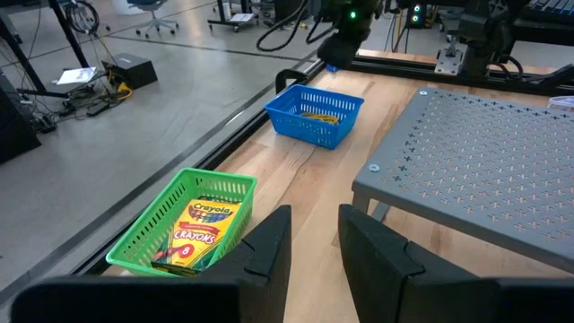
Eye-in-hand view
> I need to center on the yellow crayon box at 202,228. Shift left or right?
The yellow crayon box at 202,228? left.
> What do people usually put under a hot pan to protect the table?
A trivet
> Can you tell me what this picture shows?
A gripper's dark fingers reach over a wooden table that holds two plastic baskets and a grey perforated metal platform.
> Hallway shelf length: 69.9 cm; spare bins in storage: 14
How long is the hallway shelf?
69.9 cm
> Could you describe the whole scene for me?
This looks like a robotics workspace, with a wooden table holding a green basket, a blue basket and a raised grey metal plate full of small holes. Dark gripper fingers stick up at the bottom edge, and black equipment with cables is at the far end of the table. Beyond it is a grey floor with chairs, stands and more cables.
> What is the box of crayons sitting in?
The crayons are in a green plastic basket on the wooden tabletop.
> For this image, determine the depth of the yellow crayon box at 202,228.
I'd say 34.7 centimetres.
